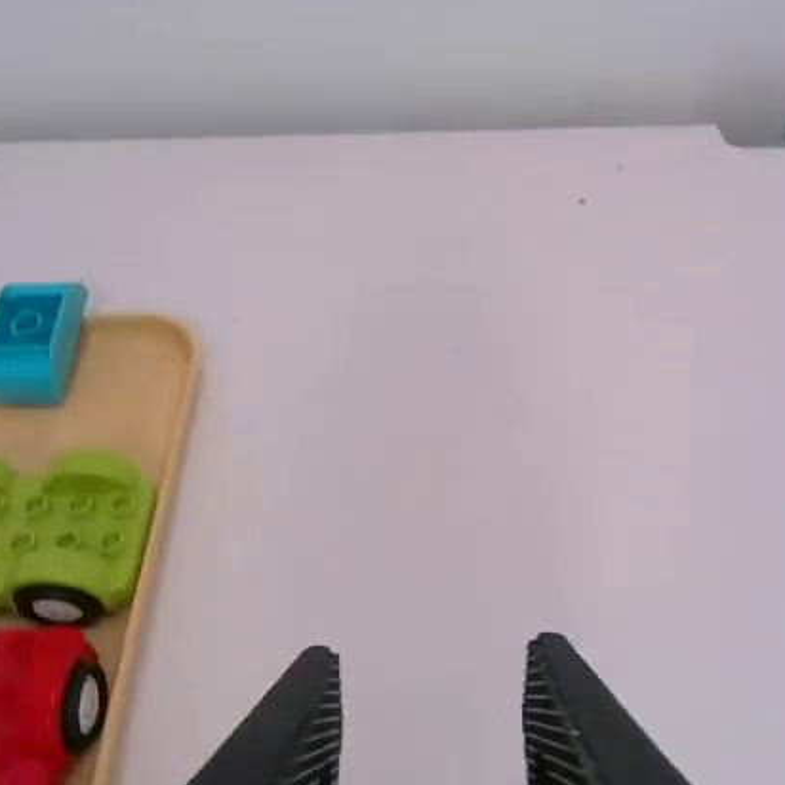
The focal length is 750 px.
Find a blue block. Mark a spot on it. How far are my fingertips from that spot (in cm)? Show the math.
Where the fingertips would meet: at (435, 681), depth ≈ 9.5 cm
Blue block: at (33, 342), depth ≈ 32.5 cm
Forward = object depth - fingertip depth = 32.5 - 9.5 = 23.0 cm
Right of the fingertips ≈ -17.5 cm
Down from the fingertips ≈ -6.5 cm
Total distance = √(forward² + right² + down²) = √(23.0² + (-17.5)² + (-6.5)²) = 29.6 cm
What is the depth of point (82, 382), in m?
0.344
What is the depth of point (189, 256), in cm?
40.9
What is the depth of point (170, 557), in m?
0.288
